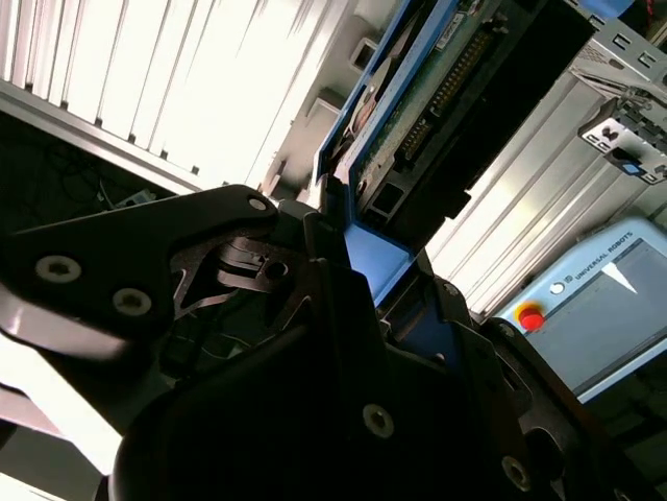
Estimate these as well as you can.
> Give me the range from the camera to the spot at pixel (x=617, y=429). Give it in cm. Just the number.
194.6
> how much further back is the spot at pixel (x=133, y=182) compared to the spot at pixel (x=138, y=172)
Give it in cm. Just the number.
91.3
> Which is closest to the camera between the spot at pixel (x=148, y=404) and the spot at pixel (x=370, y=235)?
spot at pixel (x=148, y=404)
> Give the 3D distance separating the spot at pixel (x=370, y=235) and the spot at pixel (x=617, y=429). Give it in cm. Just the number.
242.4
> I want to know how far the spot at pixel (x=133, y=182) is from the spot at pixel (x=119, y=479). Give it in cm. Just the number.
153.4
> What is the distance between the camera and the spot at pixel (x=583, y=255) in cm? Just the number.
49.7
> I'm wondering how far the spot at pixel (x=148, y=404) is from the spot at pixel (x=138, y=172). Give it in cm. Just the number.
49.9
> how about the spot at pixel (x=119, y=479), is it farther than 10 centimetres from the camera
no
